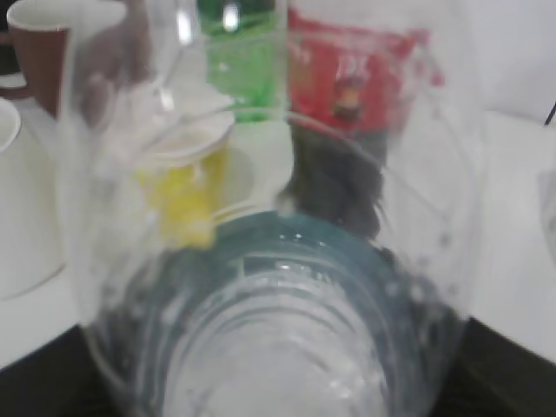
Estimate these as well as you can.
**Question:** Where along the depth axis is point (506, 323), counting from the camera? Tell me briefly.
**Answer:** 21.0 cm, roughly.

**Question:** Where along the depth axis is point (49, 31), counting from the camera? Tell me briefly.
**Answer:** 28.9 cm, roughly.

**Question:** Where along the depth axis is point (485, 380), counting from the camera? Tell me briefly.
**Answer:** 6.1 cm, roughly.

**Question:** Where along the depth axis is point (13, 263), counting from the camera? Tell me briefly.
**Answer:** 22.9 cm, roughly.

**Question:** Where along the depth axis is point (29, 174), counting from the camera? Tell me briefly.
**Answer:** 21.8 cm, roughly.

